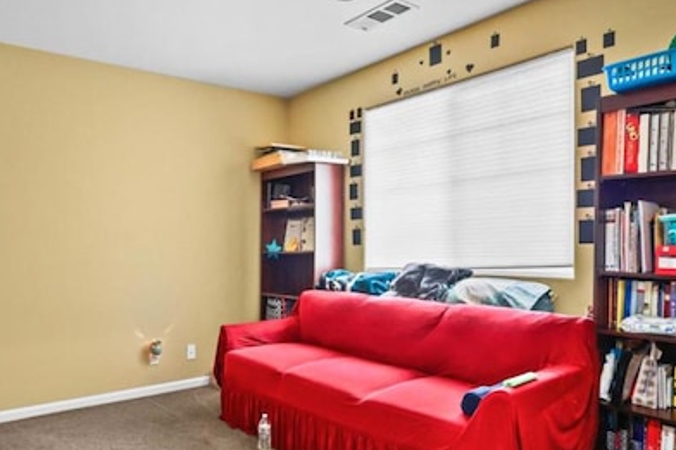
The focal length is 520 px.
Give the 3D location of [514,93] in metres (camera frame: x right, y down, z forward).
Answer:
(1.05, -0.79, 3.32)

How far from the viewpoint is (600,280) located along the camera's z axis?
2.62 m

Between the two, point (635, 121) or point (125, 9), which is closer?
point (635, 121)

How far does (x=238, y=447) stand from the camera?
2990 mm

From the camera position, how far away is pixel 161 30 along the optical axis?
338 cm

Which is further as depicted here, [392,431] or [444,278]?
[444,278]

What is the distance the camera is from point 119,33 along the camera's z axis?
3405 mm

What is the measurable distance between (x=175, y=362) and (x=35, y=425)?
45.5 inches

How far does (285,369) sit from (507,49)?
7.70ft

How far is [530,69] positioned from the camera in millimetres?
3246

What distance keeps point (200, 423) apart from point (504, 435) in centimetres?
213

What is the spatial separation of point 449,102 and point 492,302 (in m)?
1.44

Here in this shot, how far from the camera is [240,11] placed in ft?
10.4

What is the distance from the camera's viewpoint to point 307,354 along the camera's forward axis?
3.32m

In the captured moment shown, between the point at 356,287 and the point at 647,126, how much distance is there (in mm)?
2049

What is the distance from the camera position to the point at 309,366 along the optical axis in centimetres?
301

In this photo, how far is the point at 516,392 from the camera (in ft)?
6.89

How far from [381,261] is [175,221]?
5.70ft

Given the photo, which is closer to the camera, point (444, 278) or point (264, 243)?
point (444, 278)

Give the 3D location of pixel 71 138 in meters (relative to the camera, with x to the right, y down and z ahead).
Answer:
(-1.99, -0.64, 3.74)

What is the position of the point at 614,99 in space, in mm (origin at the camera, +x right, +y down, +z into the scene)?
(1254, -574, 2560)

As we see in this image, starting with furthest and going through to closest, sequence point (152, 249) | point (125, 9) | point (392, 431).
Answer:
1. point (152, 249)
2. point (125, 9)
3. point (392, 431)

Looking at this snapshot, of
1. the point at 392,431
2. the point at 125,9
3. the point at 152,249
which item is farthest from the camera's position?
the point at 152,249
